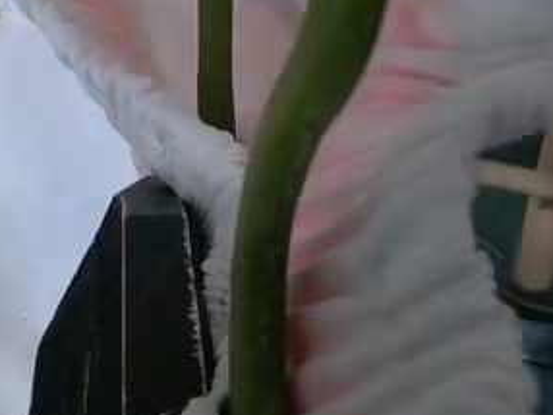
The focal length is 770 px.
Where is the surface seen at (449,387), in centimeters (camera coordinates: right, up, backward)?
(1.7, -1.8, -8.3)

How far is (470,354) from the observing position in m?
0.09

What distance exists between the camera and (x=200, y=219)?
0.269 feet

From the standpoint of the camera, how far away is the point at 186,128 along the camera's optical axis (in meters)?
0.09

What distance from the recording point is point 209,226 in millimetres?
81

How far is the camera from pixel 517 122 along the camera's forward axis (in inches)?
3.61

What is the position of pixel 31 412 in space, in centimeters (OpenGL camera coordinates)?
(-2.5, -2.1, -7.5)

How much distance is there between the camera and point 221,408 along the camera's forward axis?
7.7 cm

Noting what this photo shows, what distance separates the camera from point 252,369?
7.6 centimetres

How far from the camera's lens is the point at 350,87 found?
0.07 m

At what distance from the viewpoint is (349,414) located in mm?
80
